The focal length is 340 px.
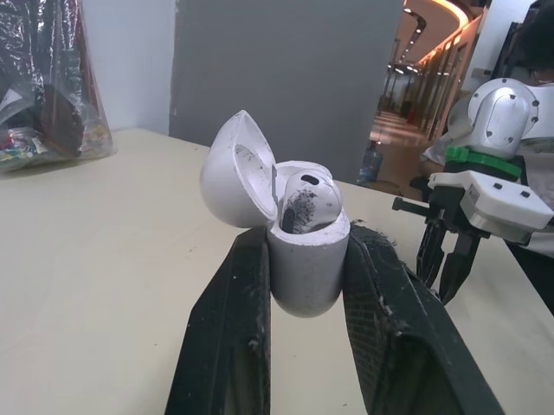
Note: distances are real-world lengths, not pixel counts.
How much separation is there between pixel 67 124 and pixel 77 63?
0.10m

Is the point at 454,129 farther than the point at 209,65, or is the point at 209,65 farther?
the point at 209,65

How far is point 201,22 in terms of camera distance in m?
0.80

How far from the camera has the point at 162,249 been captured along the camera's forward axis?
340mm

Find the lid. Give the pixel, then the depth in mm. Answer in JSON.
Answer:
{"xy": [233, 169], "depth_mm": 77}

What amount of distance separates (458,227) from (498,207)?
0.184 feet

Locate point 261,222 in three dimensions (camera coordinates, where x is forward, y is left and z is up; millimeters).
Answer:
(82, 4, -4)

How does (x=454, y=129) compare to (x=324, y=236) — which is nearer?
(x=324, y=236)

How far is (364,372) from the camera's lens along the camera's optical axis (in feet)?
0.23

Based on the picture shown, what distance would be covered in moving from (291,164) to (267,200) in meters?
0.02

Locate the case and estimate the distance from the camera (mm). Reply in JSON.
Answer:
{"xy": [303, 264], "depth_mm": 78}

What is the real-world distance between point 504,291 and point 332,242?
0.38m

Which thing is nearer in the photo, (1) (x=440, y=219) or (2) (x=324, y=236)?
(2) (x=324, y=236)

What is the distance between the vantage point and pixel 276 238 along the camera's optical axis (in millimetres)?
78

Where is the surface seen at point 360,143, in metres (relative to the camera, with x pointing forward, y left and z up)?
(0.887, -0.212, 0.164)

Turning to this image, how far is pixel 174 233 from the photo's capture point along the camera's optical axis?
0.38 m

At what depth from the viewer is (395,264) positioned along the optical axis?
0.234ft

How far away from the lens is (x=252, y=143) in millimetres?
89

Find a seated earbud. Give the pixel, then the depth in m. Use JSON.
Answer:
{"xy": [308, 196], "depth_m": 0.081}

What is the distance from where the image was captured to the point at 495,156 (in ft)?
0.93
